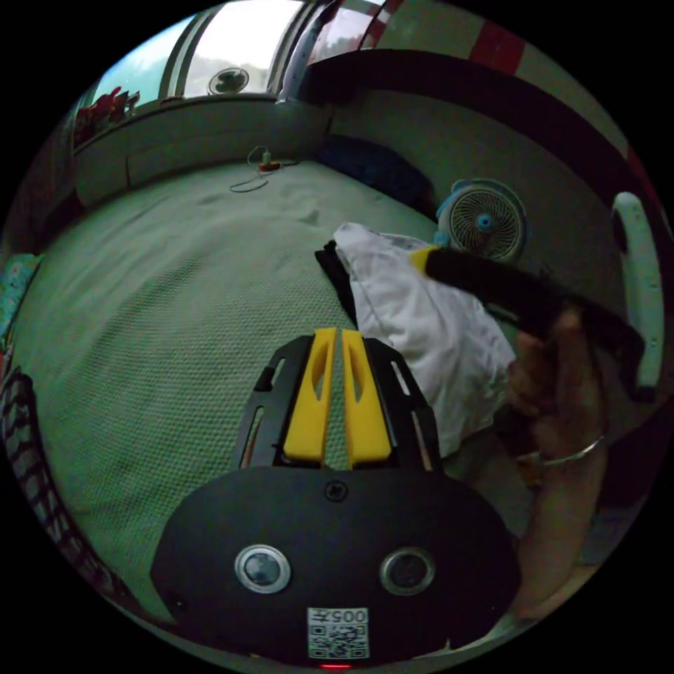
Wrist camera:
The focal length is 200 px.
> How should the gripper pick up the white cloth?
Pinch a fold or edge of the fabric between the fingertips and lift it gently so it doesn't snag or drag other things along.
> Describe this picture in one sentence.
A fisheye view over a bed with a pale green textured cover shows a black gripper with yellow fingertips in front of white cloth, a hand holding another yellow-tipped black tool, and a fan near the wall.
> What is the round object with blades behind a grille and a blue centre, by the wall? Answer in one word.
Fan
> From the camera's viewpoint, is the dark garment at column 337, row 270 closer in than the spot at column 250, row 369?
No.
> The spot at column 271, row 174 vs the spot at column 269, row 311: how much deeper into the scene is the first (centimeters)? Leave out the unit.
37.7
